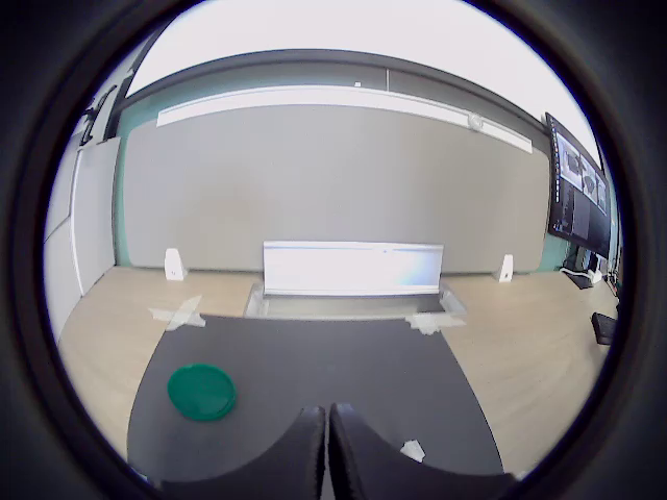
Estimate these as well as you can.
Along the viewing direction, how far away is point 190,79?
A: 22 cm
B: 38 cm
-> B
Along the viewing direction, how far away is point 402,320?
A: 65 cm
B: 42 cm
-> B
Along the viewing direction, how far away is point 264,433?
A: 42 cm
B: 21 cm
-> B
Along the viewing direction, how far away is point 391,229?
A: 31 cm
B: 50 cm
C: 82 cm
D: 134 cm
-> B
Along the viewing direction, how far away is point 445,413?
A: 117 cm
B: 24 cm
C: 11 cm
D: 53 cm
-> B
Along the viewing direction, how far away is point 466,383?
A: 51 cm
B: 28 cm
-> B
How far away from the viewer does point 271,44 sit?
A: 57 cm
B: 35 cm
C: 149 cm
D: 92 cm
-> B
Work out how far point 445,413 is from point 466,383.
A: 6 cm
B: 3 cm
-> A
